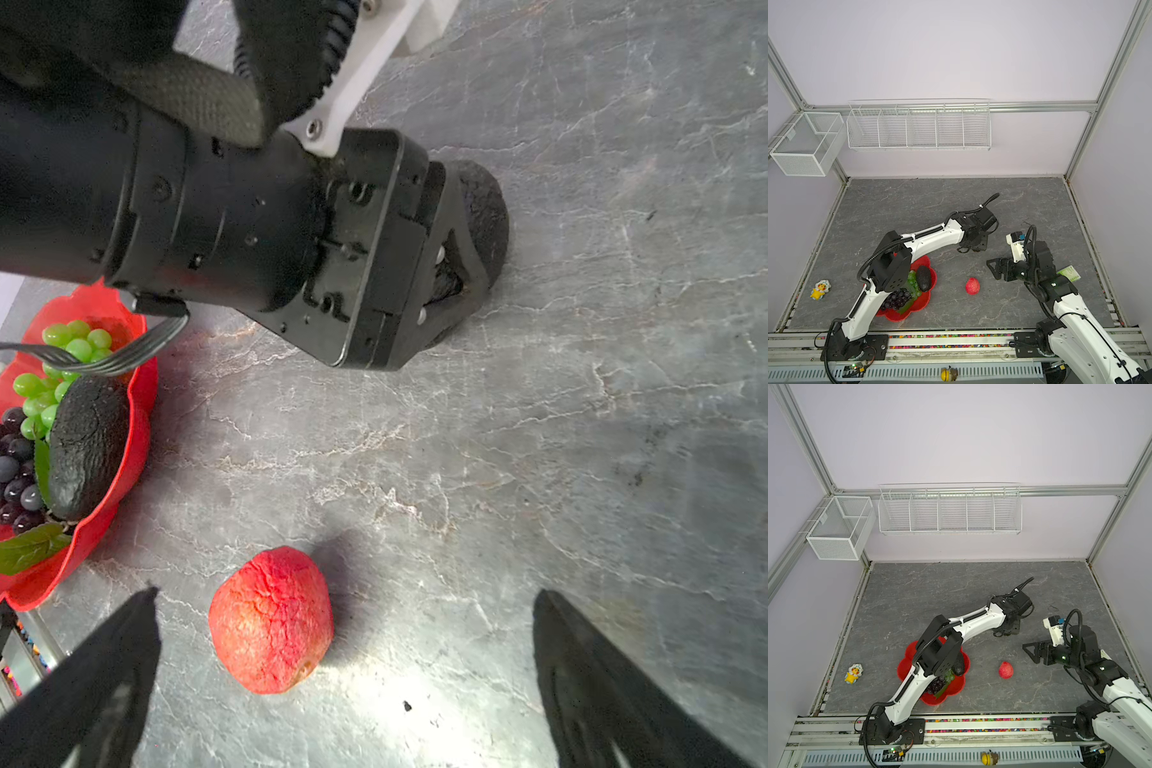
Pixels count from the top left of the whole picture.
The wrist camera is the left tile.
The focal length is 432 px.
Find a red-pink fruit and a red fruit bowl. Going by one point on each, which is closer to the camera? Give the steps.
Red-pink fruit: pixel (271, 622), depth ≈ 18.4 cm
Red fruit bowl: pixel (133, 459), depth ≈ 28.6 cm
Compare the depths: 18.4 < 28.6
Answer: red-pink fruit
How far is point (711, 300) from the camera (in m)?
0.177
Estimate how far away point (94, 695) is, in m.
0.073
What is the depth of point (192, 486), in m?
0.305
